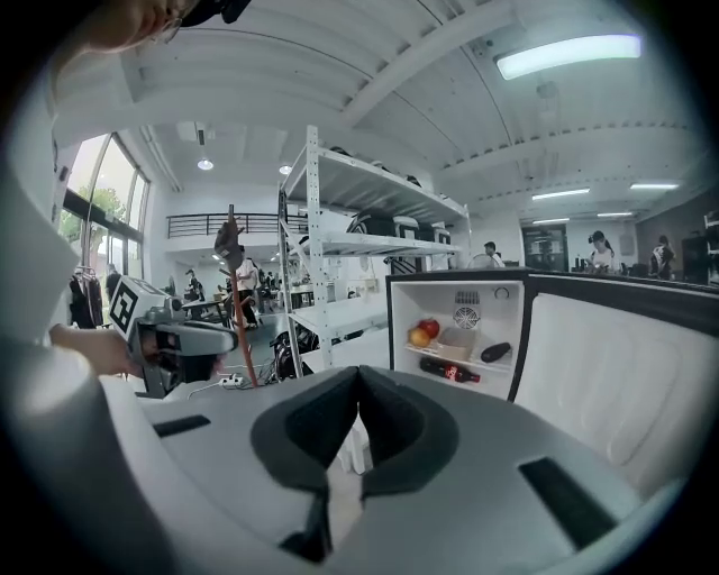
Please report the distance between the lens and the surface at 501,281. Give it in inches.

About 12.6 inches

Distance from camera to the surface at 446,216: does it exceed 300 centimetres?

No

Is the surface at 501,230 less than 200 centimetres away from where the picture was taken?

No

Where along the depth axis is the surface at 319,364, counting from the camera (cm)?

About 105.9 centimetres

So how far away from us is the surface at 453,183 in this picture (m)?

About 2.833 metres

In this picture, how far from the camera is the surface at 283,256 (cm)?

About 111.2 centimetres

